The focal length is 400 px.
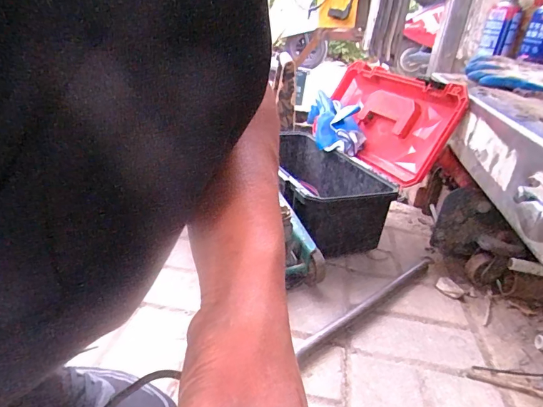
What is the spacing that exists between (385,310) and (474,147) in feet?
0.966

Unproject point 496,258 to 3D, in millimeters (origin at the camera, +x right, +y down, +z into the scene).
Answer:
(386, 94, 693)

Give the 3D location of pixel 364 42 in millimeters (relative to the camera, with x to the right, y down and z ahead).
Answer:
(286, -493, 1242)

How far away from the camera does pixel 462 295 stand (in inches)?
26.90

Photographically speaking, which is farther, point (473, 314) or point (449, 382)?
point (473, 314)

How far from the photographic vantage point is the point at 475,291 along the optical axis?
2.295ft

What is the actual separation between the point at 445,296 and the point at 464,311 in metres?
0.039

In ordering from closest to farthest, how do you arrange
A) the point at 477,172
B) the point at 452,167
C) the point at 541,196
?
the point at 541,196 → the point at 477,172 → the point at 452,167

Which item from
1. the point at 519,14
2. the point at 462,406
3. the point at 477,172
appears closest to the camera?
the point at 462,406

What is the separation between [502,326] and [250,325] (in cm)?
58.8

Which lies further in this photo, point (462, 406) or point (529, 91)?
point (529, 91)

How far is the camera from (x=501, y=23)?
93.8cm

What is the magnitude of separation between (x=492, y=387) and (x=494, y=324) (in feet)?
0.470

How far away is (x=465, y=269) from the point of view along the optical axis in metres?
0.733

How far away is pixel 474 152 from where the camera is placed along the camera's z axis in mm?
640

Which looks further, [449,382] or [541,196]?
[449,382]

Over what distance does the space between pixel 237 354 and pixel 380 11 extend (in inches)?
47.32

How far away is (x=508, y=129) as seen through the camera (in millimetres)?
541

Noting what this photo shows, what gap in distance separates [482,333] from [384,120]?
18.17 inches

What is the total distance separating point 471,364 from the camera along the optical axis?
1.785 ft

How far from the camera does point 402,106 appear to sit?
2.710ft

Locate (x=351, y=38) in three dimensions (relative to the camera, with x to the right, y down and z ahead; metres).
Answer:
(0.264, -0.547, 1.340)

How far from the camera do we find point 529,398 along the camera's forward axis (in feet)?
1.634
